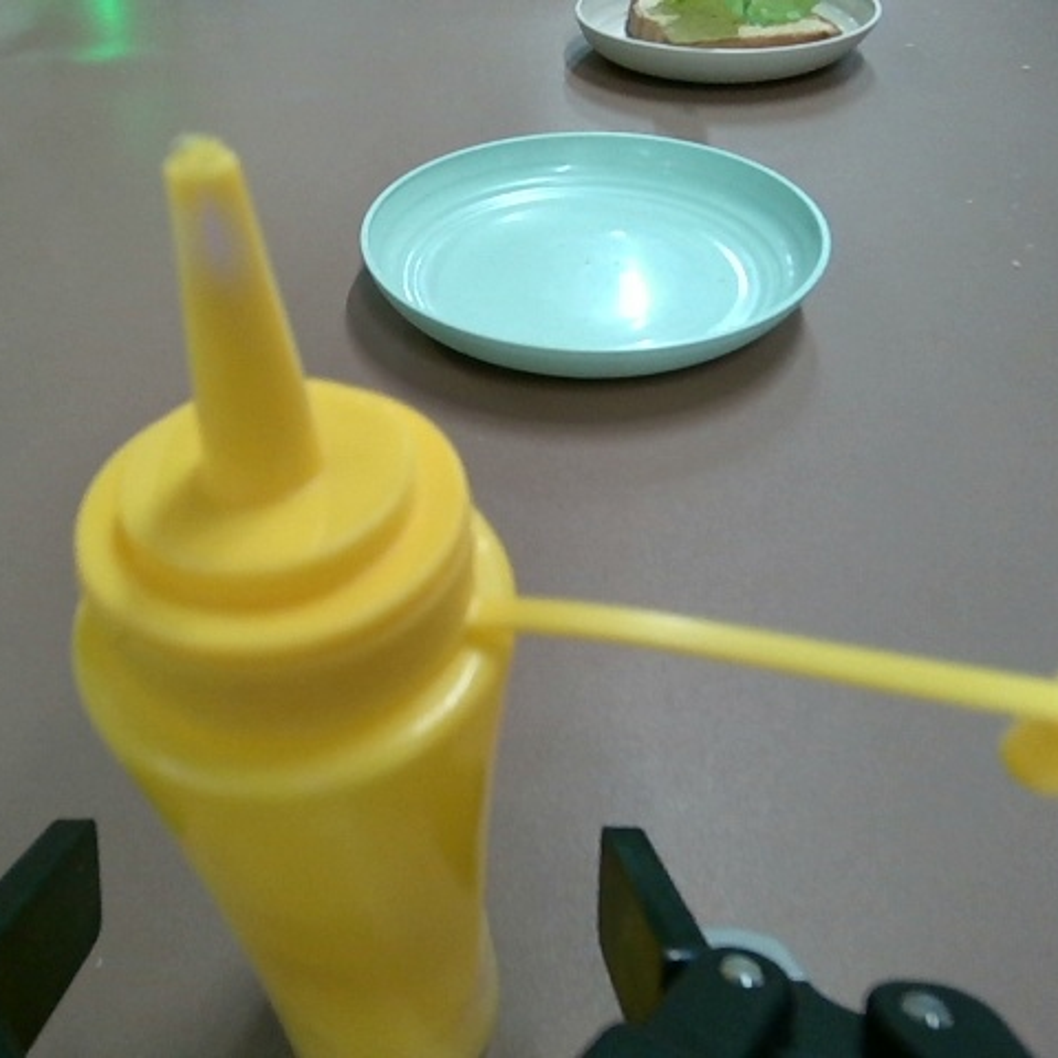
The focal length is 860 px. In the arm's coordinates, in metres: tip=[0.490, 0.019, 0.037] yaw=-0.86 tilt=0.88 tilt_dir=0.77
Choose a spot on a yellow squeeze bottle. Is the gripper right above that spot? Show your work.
Yellow squeeze bottle: pixel (287, 556)
Where the gripper would land: (356, 843)
Offset right in the image ≈ 0.009 m (as if seen from straight overhead; perspective puts the point's pixel left of the landing spot)
Offset up in the image ≈ -0.023 m (as if seen from straight overhead; perspective puts the point's pixel above the landing spot)
Image right, in the arm's axes = (cos(yaw), sin(yaw)) = (cos(-0.86), sin(-0.86)) = (0.652, -0.758)
Image up, in the arm's axes = (-sin(yaw), cos(yaw)) = (0.758, 0.652)
Move = offset right × image right + offset up × image up = 0.009 × (0.652, -0.758) + (-0.023) × (0.758, 0.652) = (-0.012, -0.022) m
Target = tip + move = (0.490, 0.019) + (-0.012, -0.022) = (0.478, -0.003) m
Length of the move = √((-0.012)² + (-0.022)²) = 0.025 m
Lined up (within 0.02 m)? 0.025 ≥ 0.02, so no
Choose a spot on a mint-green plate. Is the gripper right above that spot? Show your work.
Mint-green plate: pixel (580, 254)
Where the gripper would land: (356, 843)
Offset right in the image ≈ 0.090 m
Offset up in the image ≈ 0.290 m
Image right, in the arm's axes = (cos(yaw), sin(yaw)) = (cos(-0.86), sin(-0.86)) = (0.652, -0.758)
Image up, in the arm's axes = (-sin(yaw), cos(yaw)) = (0.758, 0.652)
Move = offset right × image right + offset up × image up = 0.090 × (0.652, -0.758) + 0.290 × (0.758, 0.652) = (0.278, 0.121) m
Target = tip + move = (0.490, 0.019) + (0.278, 0.121) = (0.768, 0.140) m
Length of the move = √(0.278² + 0.121²) = 0.303 m
Lined up (within 0.02 m)? 0.303 ≥ 0.02, so no
